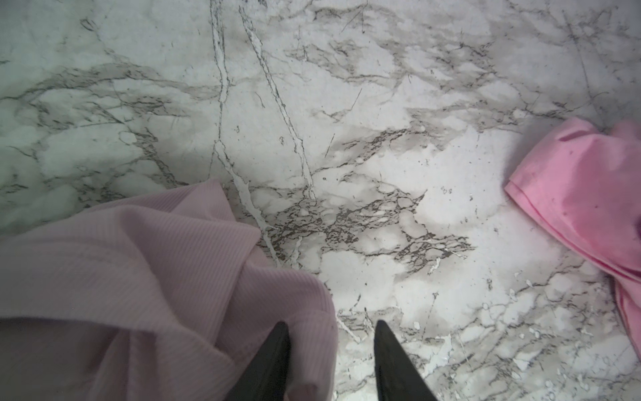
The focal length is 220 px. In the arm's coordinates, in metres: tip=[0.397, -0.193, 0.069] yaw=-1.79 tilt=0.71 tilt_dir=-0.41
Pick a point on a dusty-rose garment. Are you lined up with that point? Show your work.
Dusty-rose garment: pixel (575, 182)
Where the gripper would land, going straight down: (328, 335)
Error right in the picture ~ 0.204 m
Error up in the picture ~ 0.083 m
Picture right, in the arm's axes = (cos(yaw), sin(yaw)) = (cos(-1.79), sin(-1.79)) = (-0.217, -0.976)
Picture up, in the arm's axes = (-sin(yaw), cos(yaw)) = (0.976, -0.217)
Move = error right * picture right + error up * picture up = 0.204 * (-0.217, -0.976) + 0.083 * (0.976, -0.217) = (0.037, -0.217) m
Goal = tip + move = (0.397, -0.193) + (0.037, -0.217) = (0.434, -0.410) m
Distance to move = sqrt(0.037**2 + (-0.217)**2) = 0.220 m
Lined up (within 0.02 m)? 0.220 >= 0.02, so no
